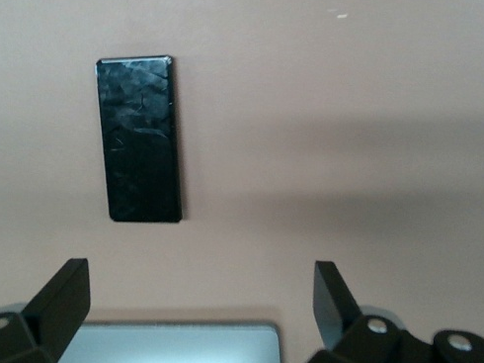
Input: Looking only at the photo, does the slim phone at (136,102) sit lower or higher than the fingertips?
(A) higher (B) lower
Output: (A)
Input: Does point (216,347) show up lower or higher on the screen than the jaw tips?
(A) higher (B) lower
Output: (B)
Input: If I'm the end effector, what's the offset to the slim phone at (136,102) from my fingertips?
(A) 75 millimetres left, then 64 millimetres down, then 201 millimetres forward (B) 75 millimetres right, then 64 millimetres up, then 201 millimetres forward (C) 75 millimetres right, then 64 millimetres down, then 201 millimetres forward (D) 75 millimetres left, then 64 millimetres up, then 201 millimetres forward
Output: (D)
